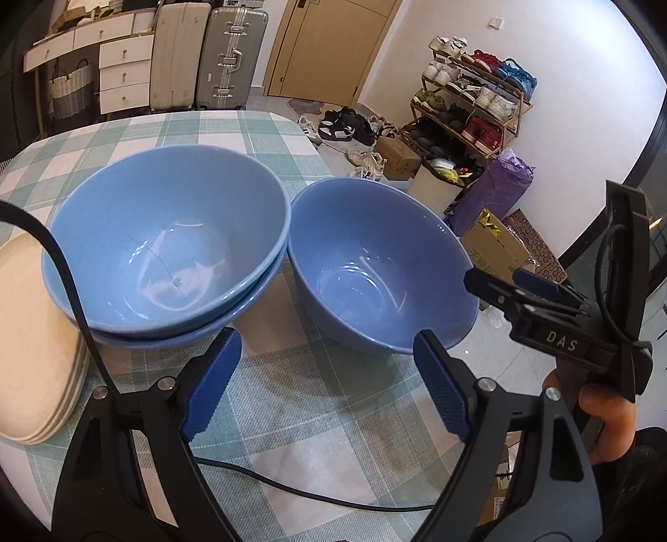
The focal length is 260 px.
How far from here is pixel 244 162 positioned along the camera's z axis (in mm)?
218

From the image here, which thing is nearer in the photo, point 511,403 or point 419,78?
point 511,403

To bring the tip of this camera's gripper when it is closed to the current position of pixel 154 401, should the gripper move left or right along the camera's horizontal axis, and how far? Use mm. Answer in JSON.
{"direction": "left", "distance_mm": 56}

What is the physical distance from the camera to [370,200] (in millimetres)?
274

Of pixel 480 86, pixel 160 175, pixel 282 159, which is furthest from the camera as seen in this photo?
pixel 480 86

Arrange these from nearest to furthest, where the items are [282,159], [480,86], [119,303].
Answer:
[119,303]
[282,159]
[480,86]

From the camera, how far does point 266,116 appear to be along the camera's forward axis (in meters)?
0.563

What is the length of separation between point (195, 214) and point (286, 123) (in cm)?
44.4

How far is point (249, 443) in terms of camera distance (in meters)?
0.156

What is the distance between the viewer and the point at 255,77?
2.137 m

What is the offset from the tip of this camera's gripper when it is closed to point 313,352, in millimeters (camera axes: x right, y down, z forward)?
(-11, 48, 95)

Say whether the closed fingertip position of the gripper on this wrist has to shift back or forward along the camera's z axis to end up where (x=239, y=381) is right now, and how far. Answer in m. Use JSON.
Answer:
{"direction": "forward", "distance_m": 0.056}

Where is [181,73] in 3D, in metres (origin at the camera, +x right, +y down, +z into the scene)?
(-1.070, -1.408, 1.264)

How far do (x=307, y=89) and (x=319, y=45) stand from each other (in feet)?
1.904

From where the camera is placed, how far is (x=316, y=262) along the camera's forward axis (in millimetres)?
259

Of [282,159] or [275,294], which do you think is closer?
[275,294]

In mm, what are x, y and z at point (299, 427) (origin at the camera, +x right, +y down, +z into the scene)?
(-21, 135, 177)

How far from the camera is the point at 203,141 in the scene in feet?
1.328

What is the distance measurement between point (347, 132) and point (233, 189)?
6.898ft

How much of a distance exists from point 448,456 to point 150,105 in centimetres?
235.9

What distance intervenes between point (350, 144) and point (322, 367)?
1.997 meters

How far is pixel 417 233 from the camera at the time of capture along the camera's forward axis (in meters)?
0.276

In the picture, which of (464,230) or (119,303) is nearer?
(119,303)

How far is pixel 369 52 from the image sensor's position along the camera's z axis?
2.238 m

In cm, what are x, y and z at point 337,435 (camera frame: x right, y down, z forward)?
(1.0, 14.6, 18.0)

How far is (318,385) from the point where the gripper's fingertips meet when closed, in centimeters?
10.6

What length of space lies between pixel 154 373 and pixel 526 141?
2.308 m
